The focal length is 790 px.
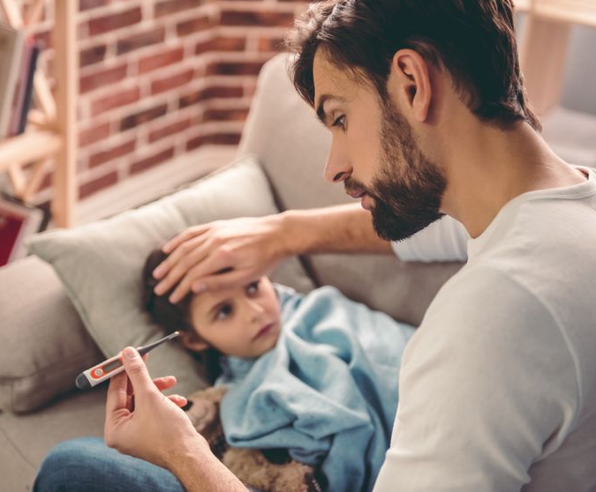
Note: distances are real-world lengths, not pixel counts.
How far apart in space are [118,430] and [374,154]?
52 centimetres

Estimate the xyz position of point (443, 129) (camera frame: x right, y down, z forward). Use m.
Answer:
(0.18, -0.15, 0.98)

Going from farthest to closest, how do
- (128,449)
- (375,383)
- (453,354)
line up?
(375,383), (128,449), (453,354)

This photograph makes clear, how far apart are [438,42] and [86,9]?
6.29 feet

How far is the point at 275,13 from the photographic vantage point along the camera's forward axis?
10.2 feet

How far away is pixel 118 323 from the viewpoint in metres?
1.43

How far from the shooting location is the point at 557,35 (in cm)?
254

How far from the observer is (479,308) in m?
0.86

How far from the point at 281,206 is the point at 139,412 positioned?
80 cm

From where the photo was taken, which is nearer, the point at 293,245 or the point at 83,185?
the point at 293,245

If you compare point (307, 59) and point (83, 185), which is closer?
point (307, 59)

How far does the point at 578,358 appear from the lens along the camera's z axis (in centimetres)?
84

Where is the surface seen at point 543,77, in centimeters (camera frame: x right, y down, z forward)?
(81, -56, 260)

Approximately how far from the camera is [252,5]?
3.11 meters

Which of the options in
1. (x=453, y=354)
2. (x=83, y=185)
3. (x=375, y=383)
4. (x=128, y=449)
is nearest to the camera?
(x=453, y=354)

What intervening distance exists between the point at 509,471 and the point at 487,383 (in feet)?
0.32

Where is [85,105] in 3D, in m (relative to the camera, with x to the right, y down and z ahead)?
(-0.74, -0.49, 2.73)

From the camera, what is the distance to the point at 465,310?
86 cm

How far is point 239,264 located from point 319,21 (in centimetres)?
50

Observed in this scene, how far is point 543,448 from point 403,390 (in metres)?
0.17

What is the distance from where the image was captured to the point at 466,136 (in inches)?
38.6

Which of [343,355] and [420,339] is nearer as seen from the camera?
[420,339]

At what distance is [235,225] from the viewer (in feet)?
4.85
